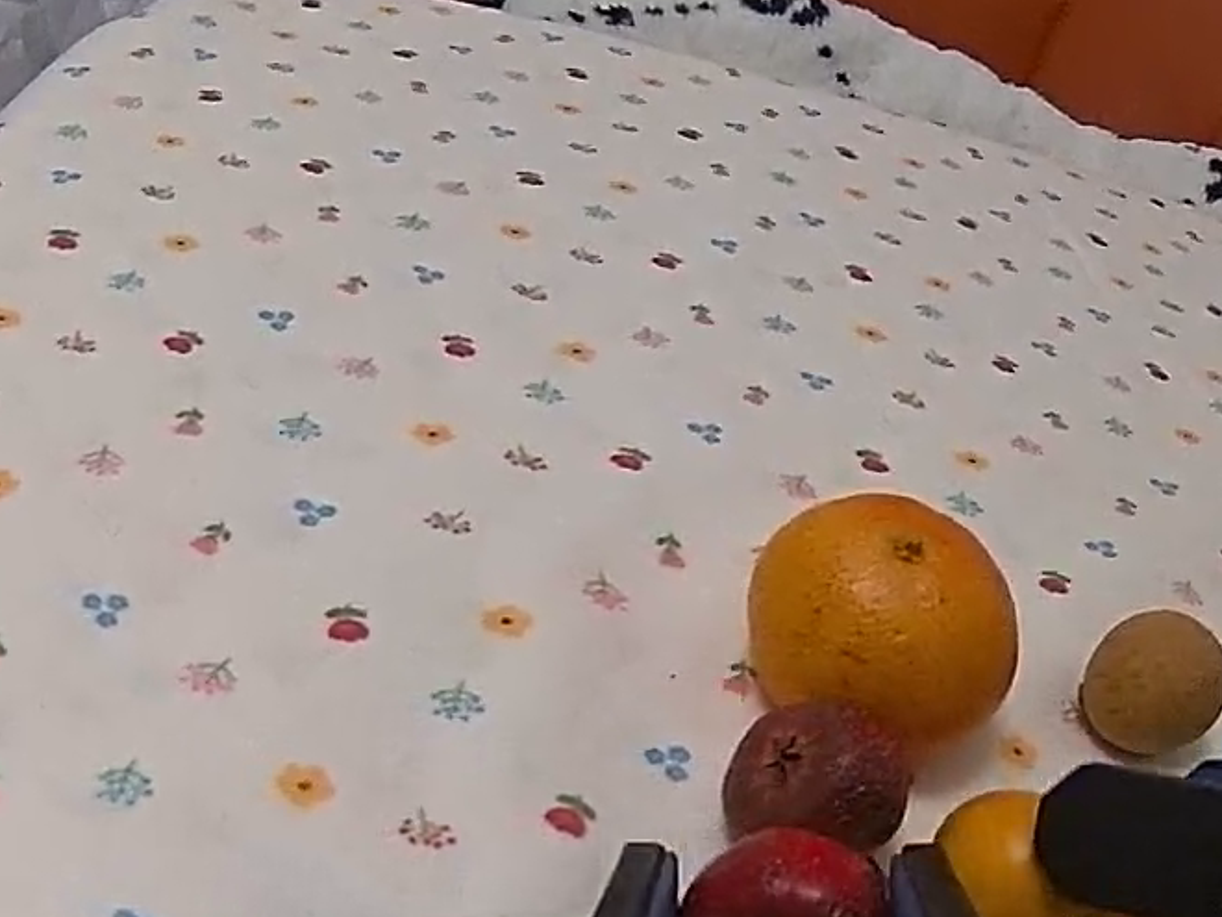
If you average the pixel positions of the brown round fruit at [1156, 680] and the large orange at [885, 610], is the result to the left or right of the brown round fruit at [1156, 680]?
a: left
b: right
a
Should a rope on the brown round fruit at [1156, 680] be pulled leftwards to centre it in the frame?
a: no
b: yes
b
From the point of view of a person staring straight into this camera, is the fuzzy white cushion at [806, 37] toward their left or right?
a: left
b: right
a
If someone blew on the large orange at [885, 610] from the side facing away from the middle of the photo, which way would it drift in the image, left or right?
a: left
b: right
a
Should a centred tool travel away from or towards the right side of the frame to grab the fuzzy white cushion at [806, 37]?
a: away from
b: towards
b
